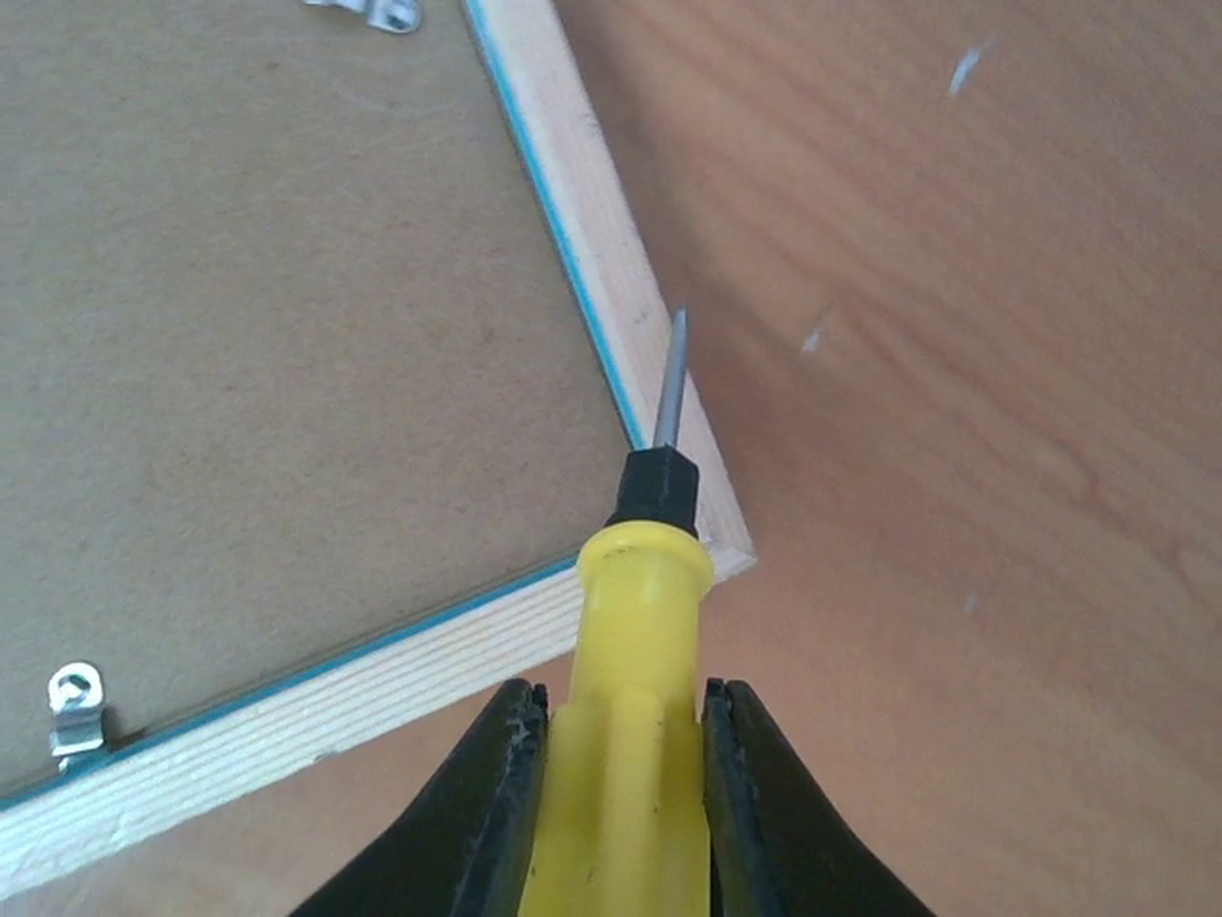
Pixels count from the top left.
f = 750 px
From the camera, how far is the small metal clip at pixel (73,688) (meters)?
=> 0.145 m
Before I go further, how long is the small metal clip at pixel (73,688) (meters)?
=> 0.020 m
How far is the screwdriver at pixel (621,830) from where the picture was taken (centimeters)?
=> 7.9 cm
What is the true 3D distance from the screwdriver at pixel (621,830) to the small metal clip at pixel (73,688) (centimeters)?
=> 12.5 cm
